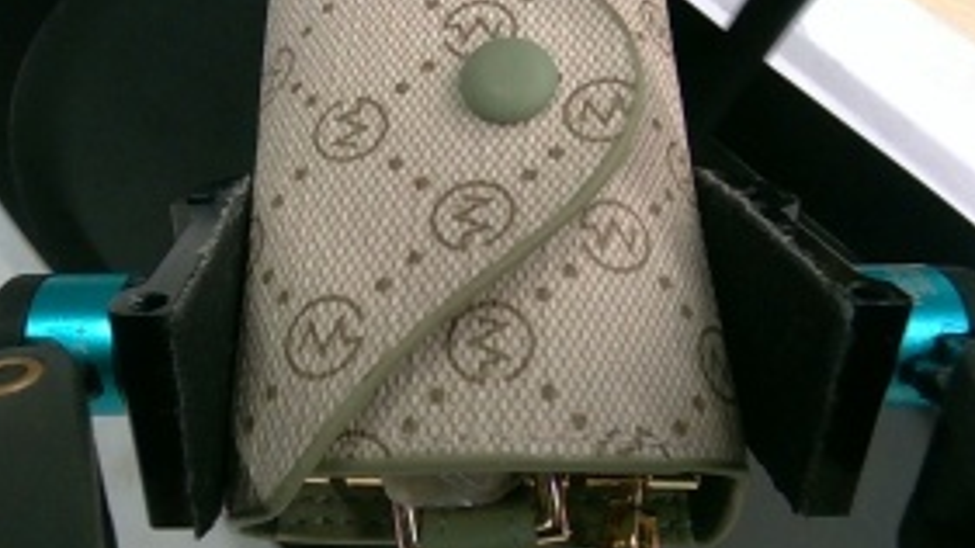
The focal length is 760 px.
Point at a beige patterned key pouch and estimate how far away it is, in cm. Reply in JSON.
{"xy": [484, 393], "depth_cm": 8.6}
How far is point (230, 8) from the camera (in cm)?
20.9
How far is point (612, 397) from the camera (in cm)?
8.6
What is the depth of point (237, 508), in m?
0.089
